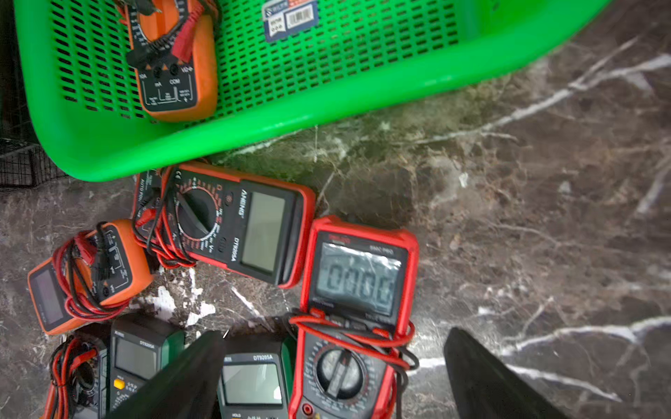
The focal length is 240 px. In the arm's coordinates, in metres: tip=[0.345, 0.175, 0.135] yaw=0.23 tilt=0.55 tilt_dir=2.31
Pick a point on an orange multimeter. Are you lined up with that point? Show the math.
Orange multimeter: at (78, 294)
Going straight down, the gripper lands at: (364, 288)
Offset right in the picture ≈ -0.305 m
Offset up in the picture ≈ -0.034 m
Picture right, in the arm's axes = (cos(yaw), sin(yaw)) = (cos(0.23), sin(0.23)) = (0.974, 0.228)
Picture up, in the arm's axes = (-sin(yaw), cos(yaw)) = (-0.228, 0.974)
Move = offset right × picture right + offset up × picture up = -0.305 × (0.974, 0.228) + (-0.034) × (-0.228, 0.974) = (-0.289, -0.103) m
Goal = tip + move = (0.345, 0.175) + (-0.289, -0.103) = (0.056, 0.072) m
Length of the move = √((-0.289)² + (-0.103)²) = 0.307 m
Lined up (within 0.02 m)? 0.307 ≥ 0.02, so no
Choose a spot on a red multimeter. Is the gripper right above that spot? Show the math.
Red multimeter: at (362, 261)
Going straight down, the gripper lands at: (364, 288)
Offset right in the picture ≈ -0.001 m
Offset up in the picture ≈ 0.018 m
Picture right, in the arm's axes = (cos(yaw), sin(yaw)) = (cos(0.23), sin(0.23)) = (0.974, 0.228)
Picture up, in the arm's axes = (-sin(yaw), cos(yaw)) = (-0.228, 0.974)
Move = offset right × picture right + offset up × picture up = -0.001 × (0.974, 0.228) + 0.018 × (-0.228, 0.974) = (-0.005, 0.017) m
Goal = tip + move = (0.345, 0.175) + (-0.005, 0.017) = (0.340, 0.192) m
Length of the move = √((-0.005)² + 0.017²) = 0.018 m
Lined up (within 0.02 m)? 0.018 < 0.02, so yes
